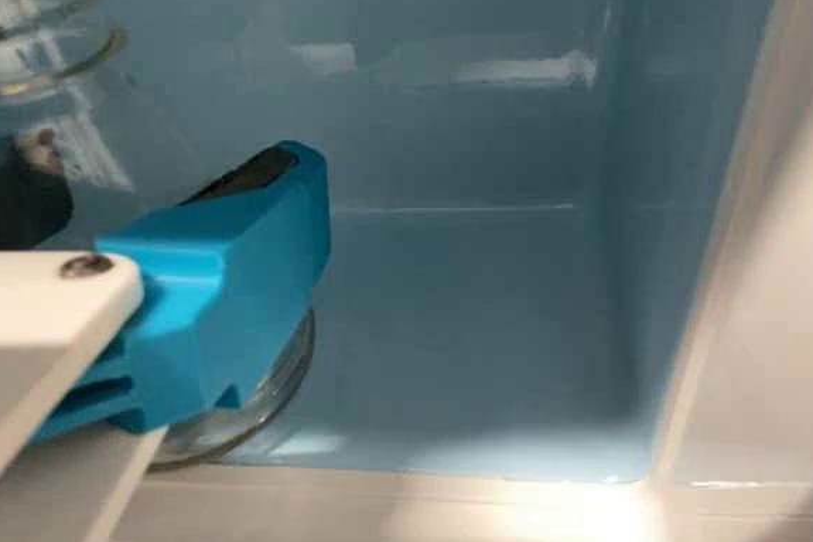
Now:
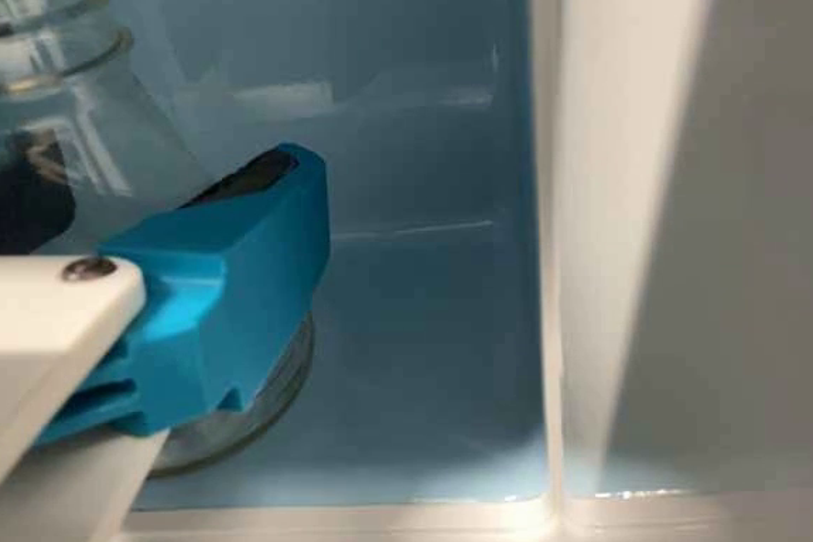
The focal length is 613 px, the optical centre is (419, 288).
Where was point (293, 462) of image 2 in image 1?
[397, 429]
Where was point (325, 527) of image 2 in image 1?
[434, 493]
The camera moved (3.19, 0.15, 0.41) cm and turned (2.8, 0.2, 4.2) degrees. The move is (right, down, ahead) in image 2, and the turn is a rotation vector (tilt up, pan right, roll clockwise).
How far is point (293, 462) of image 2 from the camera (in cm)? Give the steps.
Match in image 1: (397, 429)
Lens distortion: small
Corrected for the turn = (397, 429) rotated by (-2.8, -0.2, -4.2) degrees = (406, 462)
Parallax in x = 406 - 293 = 113 px
Pixels from centre = 406 - 419 = -13 px
Depth = (focal length · move right - pixels from centre · move ahead) / parallax = (613 · 3.19 - (-13) · 0.41) / 113 = (1955.47 - (-5.33)) / 113 = 1960.8 / 113 = 17.4 cm
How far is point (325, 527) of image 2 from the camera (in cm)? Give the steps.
Match in image 1: (434, 493)
Lens distortion: small
Corrected for the turn = (434, 493) rotated by (-2.8, -0.2, -4.2) degrees = (448, 525)
Parallax in x = 448 - 325 = 123 px
Pixels from centre = 448 - 419 = 29 px
Depth = (focal length · move right - pixels from centre · move ahead) / parallax = (613 · 3.19 - 29 · 0.41) / 123 = (1955.47 - 11.89) / 123 = 1943.58 / 123 = 15.8 cm
